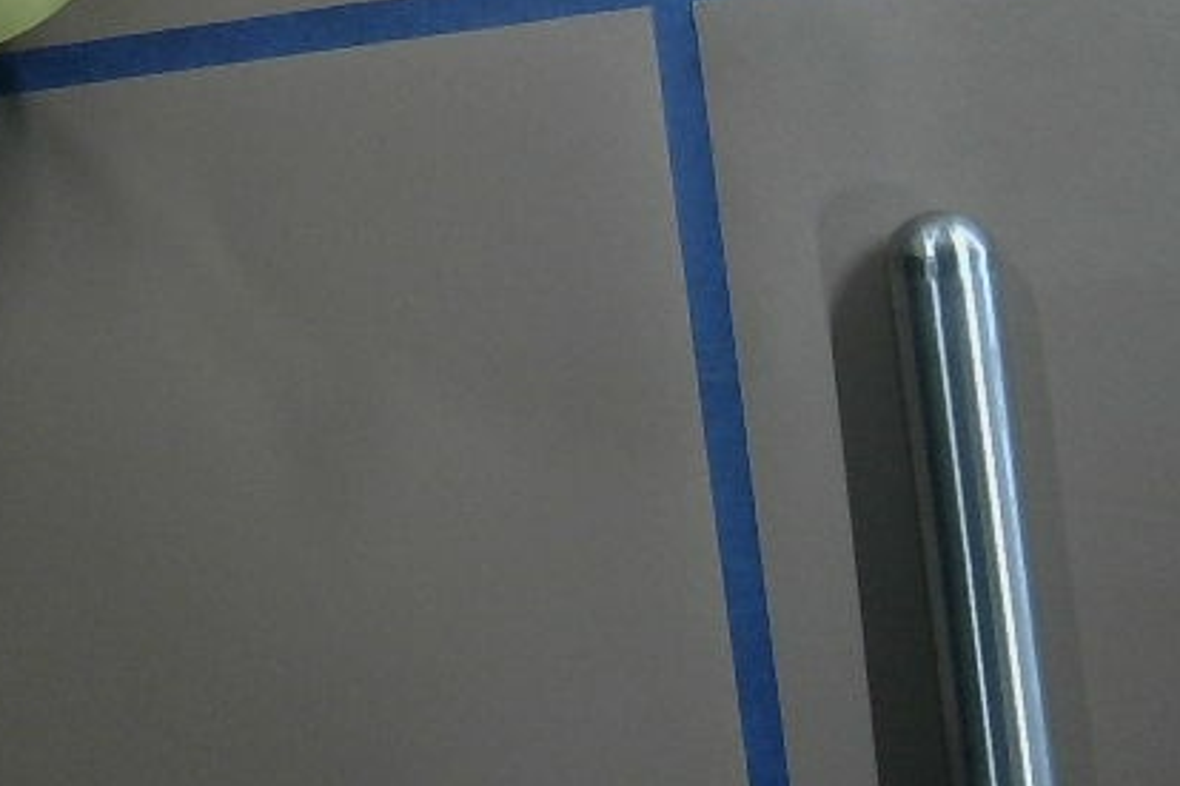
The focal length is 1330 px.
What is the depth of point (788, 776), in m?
0.319
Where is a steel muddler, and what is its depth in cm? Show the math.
Location: (979, 562)
Edges: (941, 578), (1023, 568)
Size in pixels = √((1023 − 941)² + (578 − 568)²) = 83 px
Actual size ≈ 1.8 cm
Distance = focal length × actual size / size in pixels = 1330 × 1.8 / 83 = 28.8 cm
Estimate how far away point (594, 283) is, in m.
0.310
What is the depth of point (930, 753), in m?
0.317
